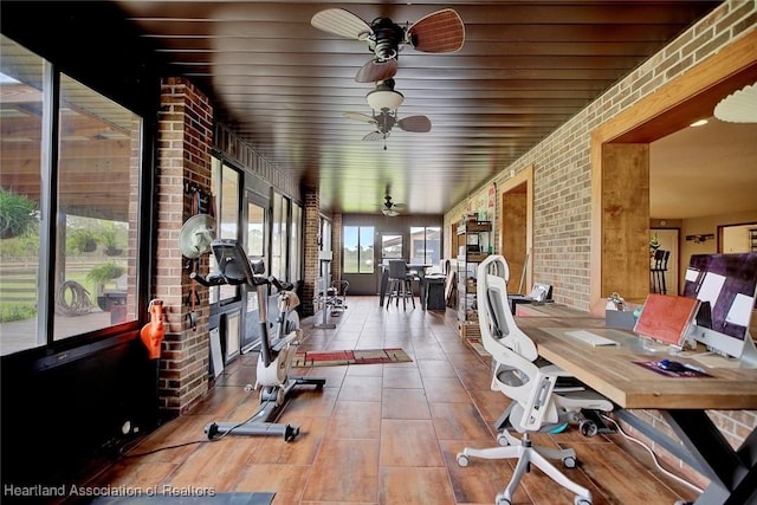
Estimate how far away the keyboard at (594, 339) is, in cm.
182.8
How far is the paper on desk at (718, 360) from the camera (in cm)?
144.2
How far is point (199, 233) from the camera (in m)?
2.701
